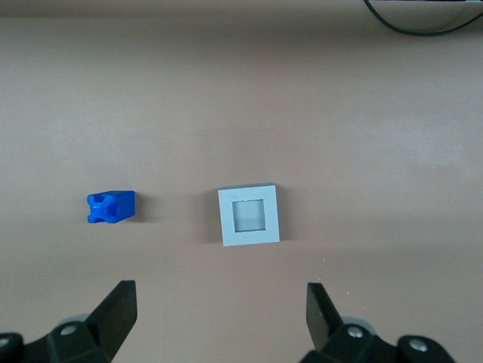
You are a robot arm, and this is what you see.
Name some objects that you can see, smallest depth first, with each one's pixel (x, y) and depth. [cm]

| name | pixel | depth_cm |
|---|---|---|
| blue plastic block | [112, 206] | 46.4 |
| blue plastic block | [249, 213] | 46.9 |

